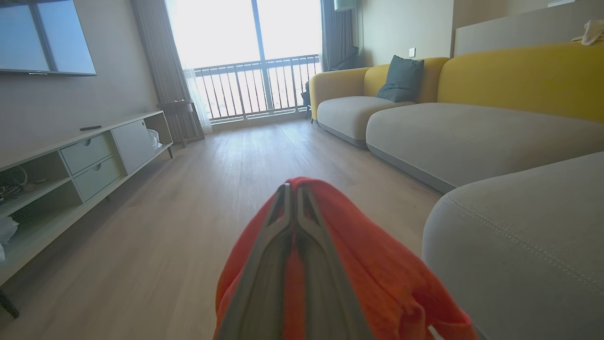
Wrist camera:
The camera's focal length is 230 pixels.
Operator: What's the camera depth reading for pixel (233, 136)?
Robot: 9.6 feet.
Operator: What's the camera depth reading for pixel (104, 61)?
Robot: 6.4 feet.
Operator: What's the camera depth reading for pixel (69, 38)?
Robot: 4.9 feet.
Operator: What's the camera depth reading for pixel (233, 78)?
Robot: 10.8 feet.
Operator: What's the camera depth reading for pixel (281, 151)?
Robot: 6.9 feet.
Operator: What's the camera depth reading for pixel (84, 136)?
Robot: 3.8 feet.
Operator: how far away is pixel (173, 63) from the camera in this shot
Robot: 9.4 feet.
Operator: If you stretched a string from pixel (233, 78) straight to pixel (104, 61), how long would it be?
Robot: 5.1 feet.
